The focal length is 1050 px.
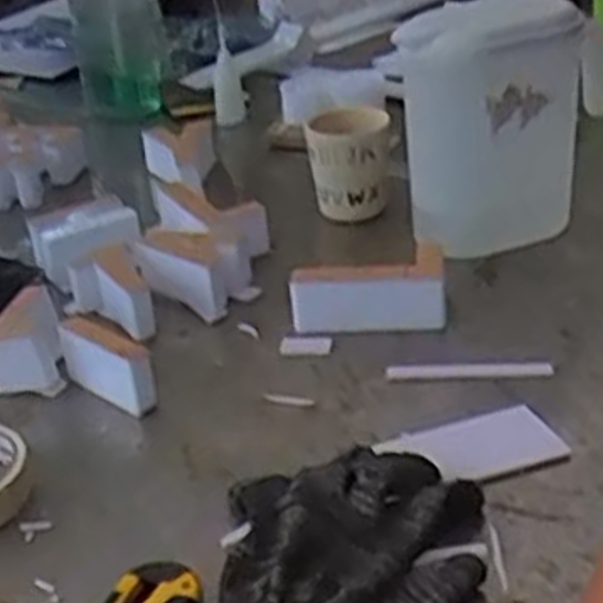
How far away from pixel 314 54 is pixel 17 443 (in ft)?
2.668

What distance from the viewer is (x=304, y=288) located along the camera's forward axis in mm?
767

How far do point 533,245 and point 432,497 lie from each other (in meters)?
0.346

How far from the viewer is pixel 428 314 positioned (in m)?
0.762

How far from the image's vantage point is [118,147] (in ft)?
3.995

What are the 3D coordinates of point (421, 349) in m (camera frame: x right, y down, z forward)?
(0.086, 0.034, 0.753)

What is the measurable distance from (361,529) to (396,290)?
0.245m

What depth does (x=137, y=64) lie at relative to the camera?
1.220 m

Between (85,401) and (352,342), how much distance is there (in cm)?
19.6

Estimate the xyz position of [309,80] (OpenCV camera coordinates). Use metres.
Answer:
(0.008, -0.249, 1.178)

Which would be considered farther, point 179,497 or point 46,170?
point 46,170

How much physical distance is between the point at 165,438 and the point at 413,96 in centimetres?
32.9

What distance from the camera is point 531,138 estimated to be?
0.821m

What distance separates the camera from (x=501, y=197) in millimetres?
824

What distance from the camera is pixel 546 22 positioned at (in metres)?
0.798

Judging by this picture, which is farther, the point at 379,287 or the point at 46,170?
the point at 46,170

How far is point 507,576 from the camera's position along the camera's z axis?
0.551 meters

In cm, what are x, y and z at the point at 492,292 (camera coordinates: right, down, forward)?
(14.6, -0.7, 81.1)

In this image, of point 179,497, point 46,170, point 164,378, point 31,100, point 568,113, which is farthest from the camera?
point 31,100

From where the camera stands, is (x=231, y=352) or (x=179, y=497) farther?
(x=231, y=352)

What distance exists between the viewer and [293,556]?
0.539 metres

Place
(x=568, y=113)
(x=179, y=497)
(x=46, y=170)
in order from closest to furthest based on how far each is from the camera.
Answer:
1. (x=179, y=497)
2. (x=568, y=113)
3. (x=46, y=170)

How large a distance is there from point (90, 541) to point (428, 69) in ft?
1.375
